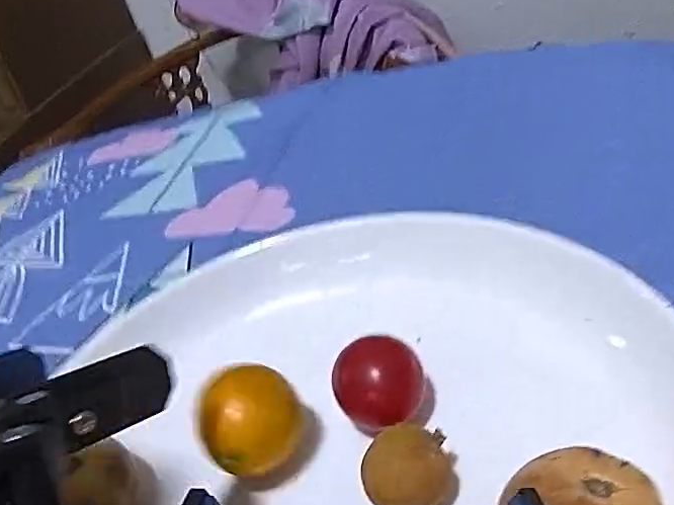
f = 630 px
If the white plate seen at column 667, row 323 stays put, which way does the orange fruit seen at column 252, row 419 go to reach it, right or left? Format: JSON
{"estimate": "right"}
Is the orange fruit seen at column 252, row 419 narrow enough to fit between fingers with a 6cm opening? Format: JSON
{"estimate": true}
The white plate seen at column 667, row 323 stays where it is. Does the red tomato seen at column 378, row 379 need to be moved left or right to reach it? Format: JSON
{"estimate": "right"}
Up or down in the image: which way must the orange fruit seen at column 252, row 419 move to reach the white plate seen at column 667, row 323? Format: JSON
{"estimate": "up"}
